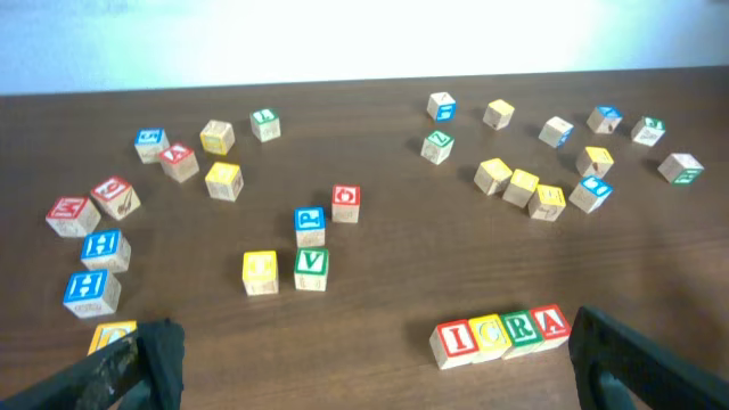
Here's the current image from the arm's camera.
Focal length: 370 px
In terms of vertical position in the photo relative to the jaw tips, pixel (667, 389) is further down.
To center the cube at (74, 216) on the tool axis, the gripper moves 29 centimetres left and 10 centimetres down.
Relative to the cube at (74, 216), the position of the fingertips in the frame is lower.
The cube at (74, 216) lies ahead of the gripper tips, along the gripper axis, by 26 centimetres.
